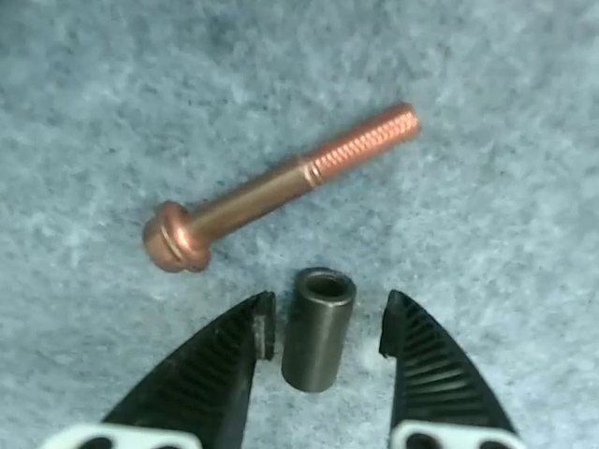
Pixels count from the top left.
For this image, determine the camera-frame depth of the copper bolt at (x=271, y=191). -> Around 105 mm.
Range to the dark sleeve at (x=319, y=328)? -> Around 112 mm.
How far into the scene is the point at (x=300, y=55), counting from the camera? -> Around 99 mm.
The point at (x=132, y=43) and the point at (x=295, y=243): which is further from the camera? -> The point at (x=295, y=243).
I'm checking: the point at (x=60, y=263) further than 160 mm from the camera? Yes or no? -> No.
